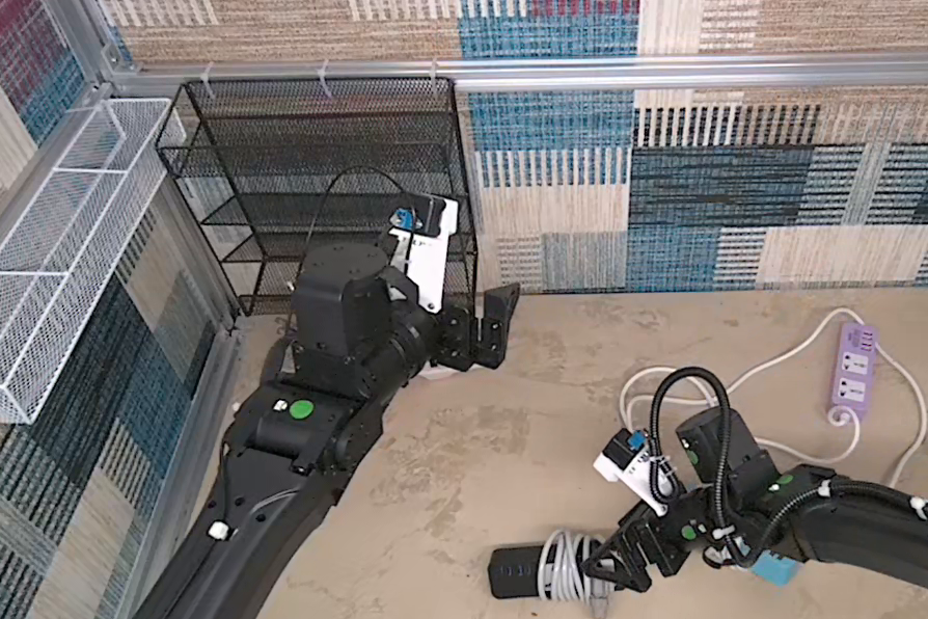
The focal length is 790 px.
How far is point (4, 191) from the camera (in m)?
0.79
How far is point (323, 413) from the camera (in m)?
0.53
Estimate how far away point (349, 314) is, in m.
0.53
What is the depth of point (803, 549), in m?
0.67
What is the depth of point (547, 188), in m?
1.12
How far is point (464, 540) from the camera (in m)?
0.98
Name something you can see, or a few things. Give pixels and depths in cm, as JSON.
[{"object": "black wire mesh shelf", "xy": [279, 176], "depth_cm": 110.2}, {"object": "white wire mesh basket", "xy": [4, 350], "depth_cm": 72.0}]
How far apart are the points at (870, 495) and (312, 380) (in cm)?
44.0
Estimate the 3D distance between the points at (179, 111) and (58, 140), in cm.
13.1
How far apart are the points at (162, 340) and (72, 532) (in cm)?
30.1
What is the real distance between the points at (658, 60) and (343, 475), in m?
0.68
